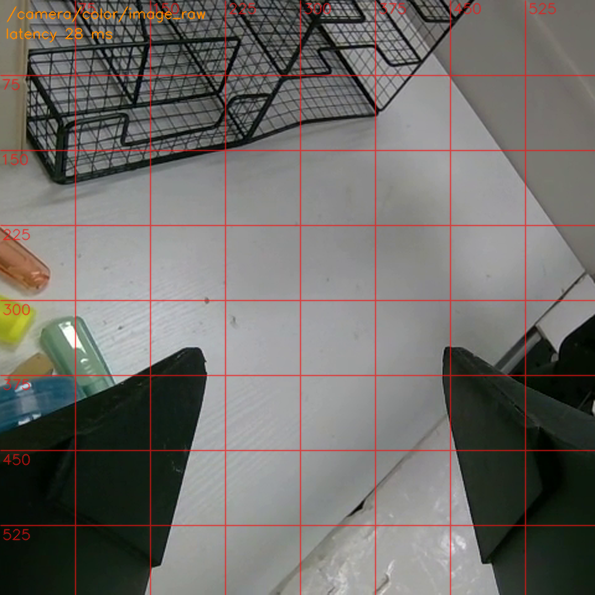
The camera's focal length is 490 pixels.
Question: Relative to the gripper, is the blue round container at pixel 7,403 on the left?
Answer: yes

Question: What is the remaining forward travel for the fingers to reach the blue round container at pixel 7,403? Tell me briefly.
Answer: It's 35 mm.

